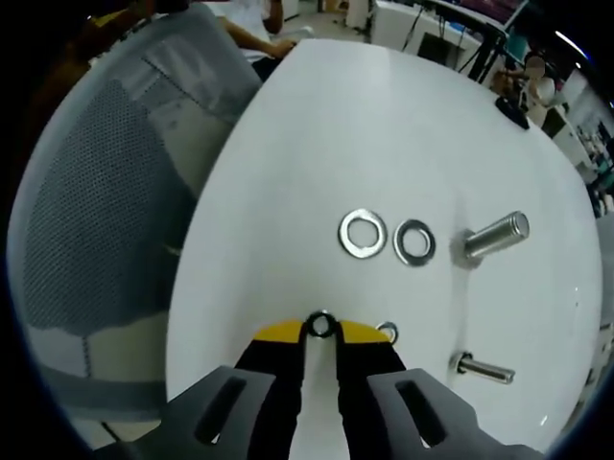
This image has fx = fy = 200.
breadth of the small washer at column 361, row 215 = 34 mm.
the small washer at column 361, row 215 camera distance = 144 mm.
